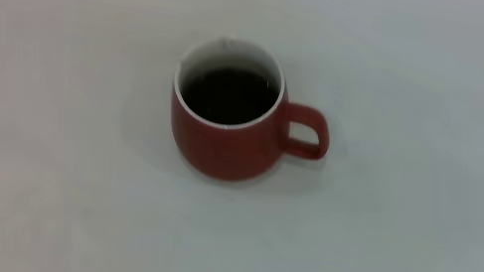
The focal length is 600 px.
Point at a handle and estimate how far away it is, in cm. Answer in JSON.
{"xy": [301, 114], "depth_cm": 47.4}
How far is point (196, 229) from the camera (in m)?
0.48
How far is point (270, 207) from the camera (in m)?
0.50
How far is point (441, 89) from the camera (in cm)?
57.0
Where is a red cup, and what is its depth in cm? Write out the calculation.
Location: (226, 152)
Edges: (225, 39), (262, 172)
Span in the image = √((262 - 225)² + (172 - 39)²) = 138 px
True span ≈ 10.7 cm
Distance = focal length · true span / span in the image = 600 · 10.7 / 138 = 46.5 cm
